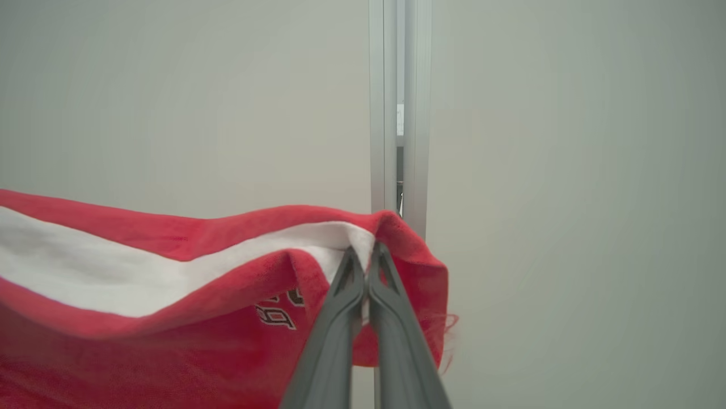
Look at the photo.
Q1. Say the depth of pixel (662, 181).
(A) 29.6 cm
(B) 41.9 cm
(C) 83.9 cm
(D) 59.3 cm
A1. A

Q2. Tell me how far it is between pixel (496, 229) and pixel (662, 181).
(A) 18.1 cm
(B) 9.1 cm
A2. A

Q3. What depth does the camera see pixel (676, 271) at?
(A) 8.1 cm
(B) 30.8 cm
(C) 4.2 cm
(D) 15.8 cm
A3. B

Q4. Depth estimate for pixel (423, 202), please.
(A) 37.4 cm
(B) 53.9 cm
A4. A

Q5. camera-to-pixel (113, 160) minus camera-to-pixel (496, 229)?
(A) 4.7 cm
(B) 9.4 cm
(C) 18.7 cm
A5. B

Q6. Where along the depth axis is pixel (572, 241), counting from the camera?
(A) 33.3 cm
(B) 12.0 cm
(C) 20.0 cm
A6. A

